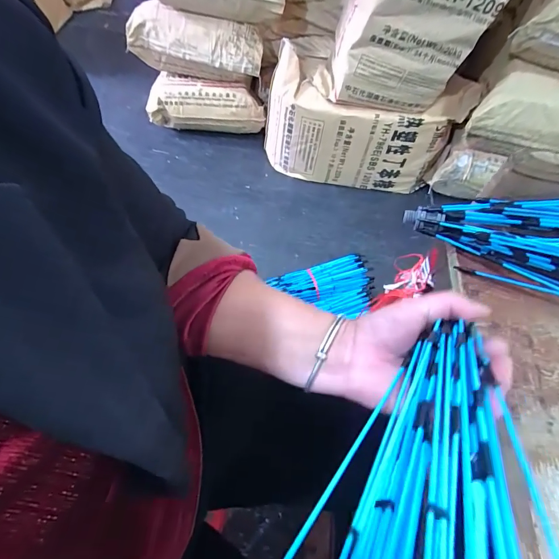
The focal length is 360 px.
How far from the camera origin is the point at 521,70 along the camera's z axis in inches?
46.11

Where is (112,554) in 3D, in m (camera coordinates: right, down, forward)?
(-0.096, 0.159, 0.213)

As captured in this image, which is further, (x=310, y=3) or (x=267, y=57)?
(x=267, y=57)

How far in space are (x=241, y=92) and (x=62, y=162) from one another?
5.329 ft

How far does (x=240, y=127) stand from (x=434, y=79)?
83.6cm

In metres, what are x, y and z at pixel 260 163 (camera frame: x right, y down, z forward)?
(-0.088, -0.530, 1.647)

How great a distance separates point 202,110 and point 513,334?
1604 millimetres

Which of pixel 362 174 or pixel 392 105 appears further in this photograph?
pixel 362 174

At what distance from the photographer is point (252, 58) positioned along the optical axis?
4.805ft

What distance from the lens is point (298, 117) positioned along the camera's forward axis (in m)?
1.351

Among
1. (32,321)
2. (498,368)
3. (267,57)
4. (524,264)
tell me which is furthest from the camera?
(267,57)

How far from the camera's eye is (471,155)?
1408mm

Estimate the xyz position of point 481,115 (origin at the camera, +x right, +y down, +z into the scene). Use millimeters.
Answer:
(679, -550, 1202)

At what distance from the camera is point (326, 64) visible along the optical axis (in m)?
1.553

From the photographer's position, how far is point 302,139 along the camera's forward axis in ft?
4.683

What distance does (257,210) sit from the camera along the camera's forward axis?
1.554m

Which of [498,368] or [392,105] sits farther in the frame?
[392,105]

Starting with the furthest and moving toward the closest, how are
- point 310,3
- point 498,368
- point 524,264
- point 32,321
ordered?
point 310,3 → point 524,264 → point 498,368 → point 32,321

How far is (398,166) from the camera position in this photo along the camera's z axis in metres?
1.461

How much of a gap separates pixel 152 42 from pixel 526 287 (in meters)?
1.717

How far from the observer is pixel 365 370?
241mm

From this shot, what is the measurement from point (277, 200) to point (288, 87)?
1.442ft

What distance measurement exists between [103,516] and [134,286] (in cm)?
12.3
